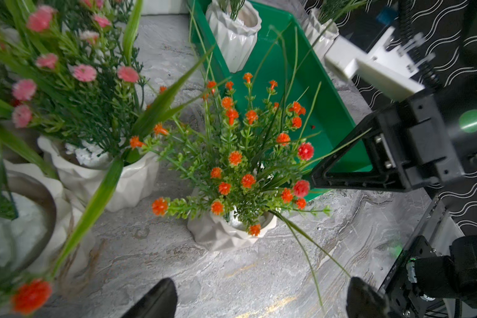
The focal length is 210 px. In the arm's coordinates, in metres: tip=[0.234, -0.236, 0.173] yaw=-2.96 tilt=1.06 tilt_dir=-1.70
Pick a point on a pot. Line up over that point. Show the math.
Pot: at (235, 36)
Going straight down, the gripper lands at: (190, 297)
Offset right in the image ≈ -0.003 m
Offset up in the image ≈ 0.335 m
Image right, in the arm's axes = (cos(yaw), sin(yaw)) = (cos(-2.96), sin(-2.96)) = (-0.984, -0.181)
Image up, in the arm's axes = (-sin(yaw), cos(yaw)) = (0.181, -0.984)
Move = offset right × image right + offset up × image up = -0.003 × (-0.984, -0.181) + 0.335 × (0.181, -0.984) = (0.064, -0.329) m
Target = tip + move = (0.234, -0.236) + (0.064, -0.329) = (0.298, -0.565) m
Length of the move = √(0.064² + (-0.329)²) = 0.335 m
Lined up already (within 0.02 m)? 0.335 ≥ 0.02, so no
